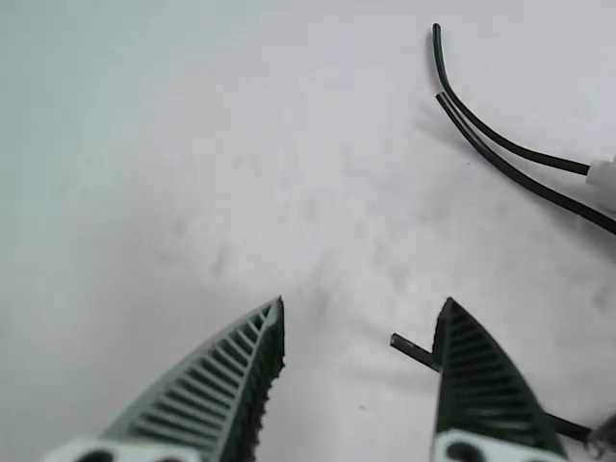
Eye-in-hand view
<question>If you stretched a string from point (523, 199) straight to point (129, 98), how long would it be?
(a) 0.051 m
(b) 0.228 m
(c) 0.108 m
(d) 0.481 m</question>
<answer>b</answer>
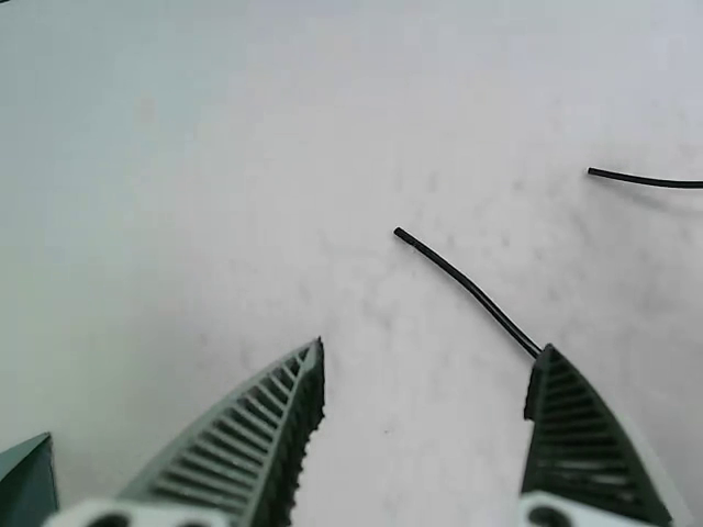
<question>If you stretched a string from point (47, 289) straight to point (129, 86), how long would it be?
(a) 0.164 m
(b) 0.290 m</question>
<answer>a</answer>
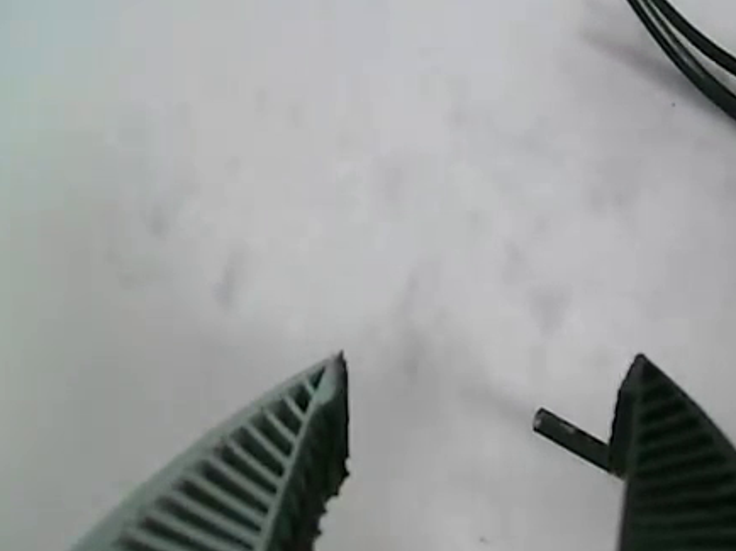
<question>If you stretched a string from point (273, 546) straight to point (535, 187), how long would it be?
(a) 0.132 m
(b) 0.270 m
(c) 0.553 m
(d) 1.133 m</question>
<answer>a</answer>
